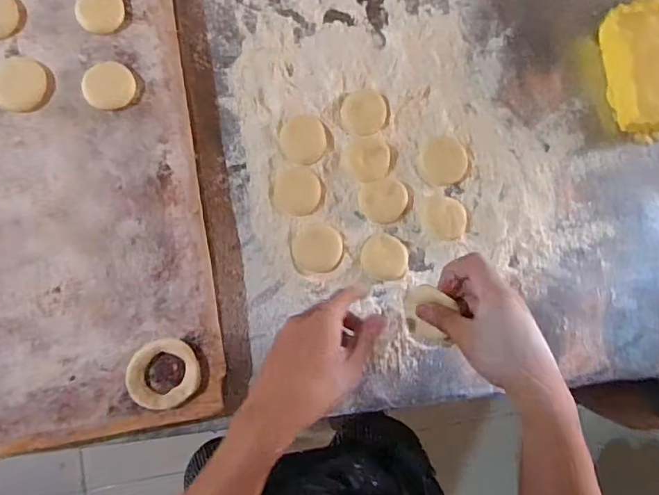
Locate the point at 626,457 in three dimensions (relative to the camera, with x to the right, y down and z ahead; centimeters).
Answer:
(90.2, 63.7, 164.7)

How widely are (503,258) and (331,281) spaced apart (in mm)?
190

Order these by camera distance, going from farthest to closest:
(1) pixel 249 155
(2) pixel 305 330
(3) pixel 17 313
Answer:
(1) pixel 249 155 > (3) pixel 17 313 > (2) pixel 305 330

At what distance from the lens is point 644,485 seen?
160.6cm

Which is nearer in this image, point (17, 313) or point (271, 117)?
point (17, 313)

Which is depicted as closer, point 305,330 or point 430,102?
point 305,330

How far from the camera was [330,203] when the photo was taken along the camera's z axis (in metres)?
0.58

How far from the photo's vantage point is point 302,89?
1.917 ft

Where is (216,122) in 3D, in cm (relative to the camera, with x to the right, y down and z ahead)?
(-12.3, -13.7, 57.9)

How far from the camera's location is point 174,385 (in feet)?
1.67

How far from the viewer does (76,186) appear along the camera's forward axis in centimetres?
51.4

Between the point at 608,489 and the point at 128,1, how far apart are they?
1.87m

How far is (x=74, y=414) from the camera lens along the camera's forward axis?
19.75 inches

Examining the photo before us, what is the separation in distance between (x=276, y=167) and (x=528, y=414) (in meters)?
0.34

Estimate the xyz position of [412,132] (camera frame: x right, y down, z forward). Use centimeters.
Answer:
(9.2, -12.7, 59.1)

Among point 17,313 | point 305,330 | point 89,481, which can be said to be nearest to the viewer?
point 305,330

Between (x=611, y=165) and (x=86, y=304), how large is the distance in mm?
580

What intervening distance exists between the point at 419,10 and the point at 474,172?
0.20 metres

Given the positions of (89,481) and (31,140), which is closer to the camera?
(31,140)

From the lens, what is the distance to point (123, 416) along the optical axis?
0.50m

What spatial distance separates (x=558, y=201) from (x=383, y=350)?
25.7 centimetres

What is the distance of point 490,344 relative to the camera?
0.45m

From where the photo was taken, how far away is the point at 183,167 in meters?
0.54
